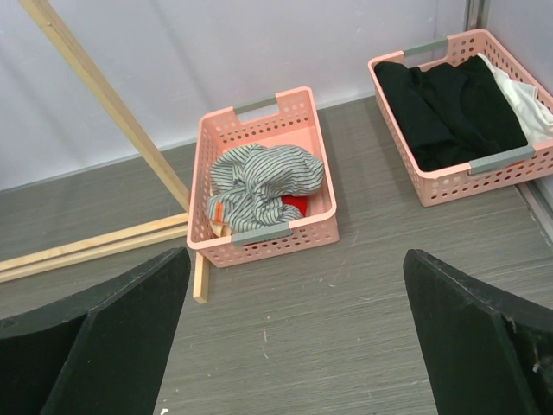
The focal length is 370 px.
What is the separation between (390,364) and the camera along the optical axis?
16.61 inches

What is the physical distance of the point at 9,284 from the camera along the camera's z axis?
69.8 centimetres

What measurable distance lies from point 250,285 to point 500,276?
1.091 feet

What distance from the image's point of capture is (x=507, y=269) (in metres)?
0.444

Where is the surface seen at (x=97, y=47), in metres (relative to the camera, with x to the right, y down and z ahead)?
(-0.311, -0.280, 0.673)

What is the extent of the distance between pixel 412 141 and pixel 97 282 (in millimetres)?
545

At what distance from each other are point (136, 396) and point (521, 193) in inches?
22.13

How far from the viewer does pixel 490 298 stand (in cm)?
8.8

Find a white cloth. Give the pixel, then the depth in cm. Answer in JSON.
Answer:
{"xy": [530, 108], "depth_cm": 49.9}

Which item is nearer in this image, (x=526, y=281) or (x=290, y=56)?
(x=526, y=281)

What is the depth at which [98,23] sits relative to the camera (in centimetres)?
64.3

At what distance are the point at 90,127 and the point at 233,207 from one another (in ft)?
1.459

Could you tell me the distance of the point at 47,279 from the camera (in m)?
0.676

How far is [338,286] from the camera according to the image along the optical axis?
50.1 cm

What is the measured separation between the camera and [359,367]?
430 mm

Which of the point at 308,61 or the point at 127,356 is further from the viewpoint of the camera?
the point at 308,61

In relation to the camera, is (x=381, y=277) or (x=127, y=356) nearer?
(x=127, y=356)

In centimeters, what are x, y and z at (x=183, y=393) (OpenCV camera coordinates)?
(-11.7, 23.6, 47.7)
